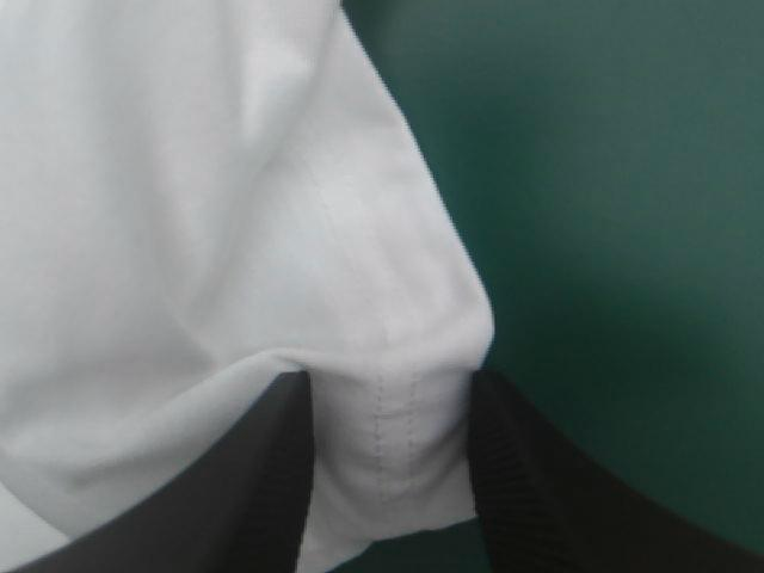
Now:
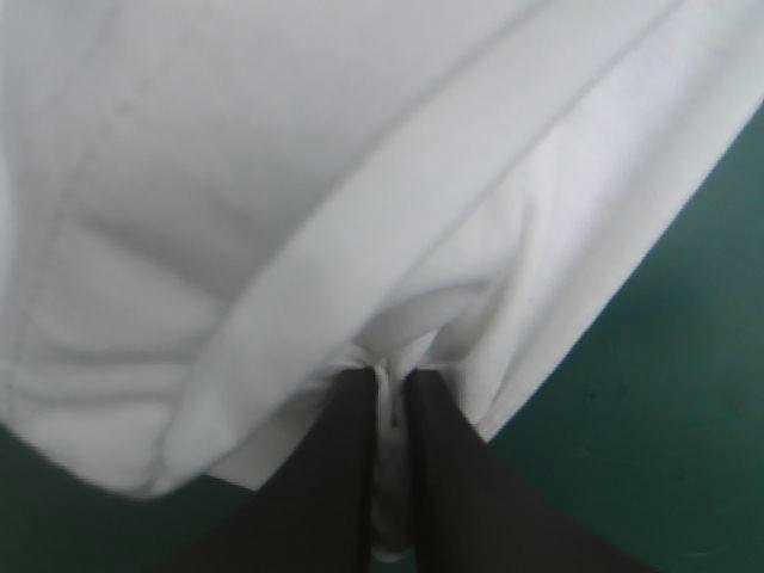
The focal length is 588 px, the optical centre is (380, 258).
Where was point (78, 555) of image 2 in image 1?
out of view
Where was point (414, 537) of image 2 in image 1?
on the gripper
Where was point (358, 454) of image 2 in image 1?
on the gripper
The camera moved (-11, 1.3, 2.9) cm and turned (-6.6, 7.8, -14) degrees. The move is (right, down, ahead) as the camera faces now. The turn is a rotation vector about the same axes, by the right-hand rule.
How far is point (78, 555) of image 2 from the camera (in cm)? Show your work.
In image 1: out of view, so can't triangulate
Depth by eye ≈ 14.1 cm
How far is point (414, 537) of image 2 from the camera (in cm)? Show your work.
In image 1: it moves with the camera, so can't triangulate
Depth by eye ≈ 10.3 cm
